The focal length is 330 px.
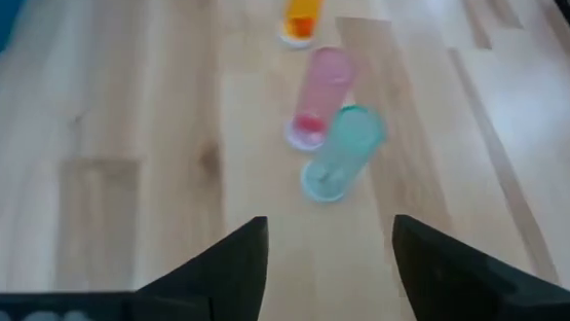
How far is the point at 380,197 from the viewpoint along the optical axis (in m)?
0.20

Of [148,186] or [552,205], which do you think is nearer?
[148,186]

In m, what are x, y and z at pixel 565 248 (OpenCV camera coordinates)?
(0.177, 0.055, 0.196)

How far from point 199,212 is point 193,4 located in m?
0.16

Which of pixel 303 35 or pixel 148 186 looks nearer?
pixel 148 186

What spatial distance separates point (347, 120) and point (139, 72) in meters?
0.14

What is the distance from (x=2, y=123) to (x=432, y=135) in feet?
0.83

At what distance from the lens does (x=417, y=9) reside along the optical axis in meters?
0.28

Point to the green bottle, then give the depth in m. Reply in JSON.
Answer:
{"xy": [342, 154], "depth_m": 0.146}

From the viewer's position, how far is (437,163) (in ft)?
0.69

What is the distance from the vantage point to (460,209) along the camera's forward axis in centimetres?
19.8

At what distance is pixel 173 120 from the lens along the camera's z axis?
0.20 metres

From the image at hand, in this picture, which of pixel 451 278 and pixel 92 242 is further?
pixel 92 242

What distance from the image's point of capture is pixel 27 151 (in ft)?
0.59

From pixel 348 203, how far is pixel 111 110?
14.7 cm

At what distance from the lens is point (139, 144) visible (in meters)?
0.19

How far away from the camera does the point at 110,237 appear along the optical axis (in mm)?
166

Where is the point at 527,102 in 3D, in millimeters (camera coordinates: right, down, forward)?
(190, -46, 249)
